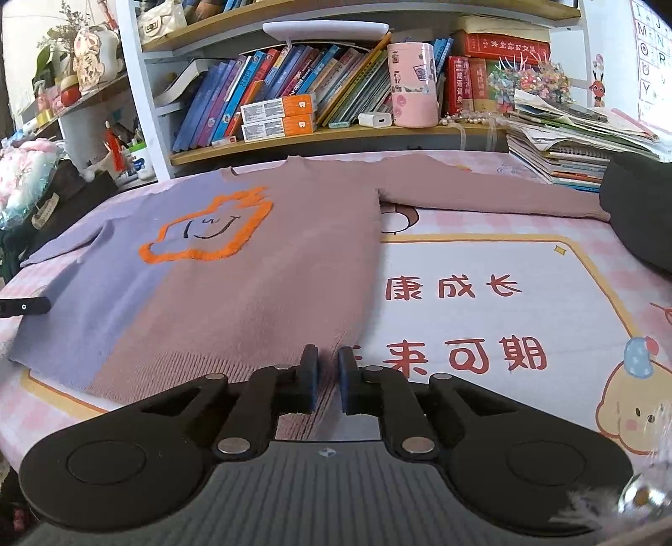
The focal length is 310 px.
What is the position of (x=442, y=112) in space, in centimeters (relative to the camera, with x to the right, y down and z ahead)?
(23.9, -34.0, 54.0)

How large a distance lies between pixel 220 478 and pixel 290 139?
61.2 centimetres

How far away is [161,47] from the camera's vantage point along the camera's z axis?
482 mm

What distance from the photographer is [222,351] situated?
0.544 ft

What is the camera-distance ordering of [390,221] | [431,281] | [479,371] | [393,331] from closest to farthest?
1. [479,371]
2. [393,331]
3. [431,281]
4. [390,221]

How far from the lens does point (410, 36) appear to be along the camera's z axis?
502mm

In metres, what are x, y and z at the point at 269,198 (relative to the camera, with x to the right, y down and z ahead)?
(-0.068, -0.101, 0.379)

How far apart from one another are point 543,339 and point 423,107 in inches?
18.62

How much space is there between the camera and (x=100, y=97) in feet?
2.12

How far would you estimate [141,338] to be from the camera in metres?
0.20

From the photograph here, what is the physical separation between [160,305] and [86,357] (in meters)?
0.08

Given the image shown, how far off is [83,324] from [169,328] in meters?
0.11

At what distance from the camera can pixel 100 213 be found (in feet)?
1.76

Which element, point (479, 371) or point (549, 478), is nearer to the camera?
point (549, 478)

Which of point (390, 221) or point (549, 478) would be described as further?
point (390, 221)

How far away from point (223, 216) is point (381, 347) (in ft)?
0.86

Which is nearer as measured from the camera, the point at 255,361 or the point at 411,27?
the point at 255,361

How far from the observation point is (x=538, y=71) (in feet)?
1.34

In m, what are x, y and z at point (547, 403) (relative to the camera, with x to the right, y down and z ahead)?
(0.116, 0.064, 0.123)

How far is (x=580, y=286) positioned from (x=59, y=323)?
467 millimetres

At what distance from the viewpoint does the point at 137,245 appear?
0.34m

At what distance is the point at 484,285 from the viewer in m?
0.21

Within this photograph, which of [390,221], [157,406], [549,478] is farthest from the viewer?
[390,221]
